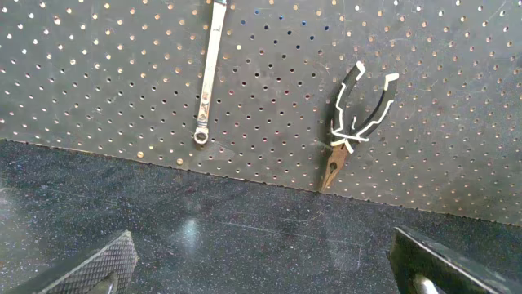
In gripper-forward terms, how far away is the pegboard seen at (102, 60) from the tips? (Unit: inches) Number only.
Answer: 9.0
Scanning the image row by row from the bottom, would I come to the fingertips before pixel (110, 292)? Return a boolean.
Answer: false
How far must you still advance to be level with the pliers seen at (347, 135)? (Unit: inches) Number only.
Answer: 8.7
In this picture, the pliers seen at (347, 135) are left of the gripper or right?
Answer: right
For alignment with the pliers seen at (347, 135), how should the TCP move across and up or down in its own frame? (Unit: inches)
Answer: 3.7 to the right, then 2.1 down
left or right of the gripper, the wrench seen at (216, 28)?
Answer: left
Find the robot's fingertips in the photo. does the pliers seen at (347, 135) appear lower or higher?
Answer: higher
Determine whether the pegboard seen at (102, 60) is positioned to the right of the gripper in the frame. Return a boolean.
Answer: false
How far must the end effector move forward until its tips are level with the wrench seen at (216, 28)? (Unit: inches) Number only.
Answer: 9.1
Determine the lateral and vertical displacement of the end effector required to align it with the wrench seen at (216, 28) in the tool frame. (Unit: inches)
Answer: 2.2 to the left, then 2.5 up
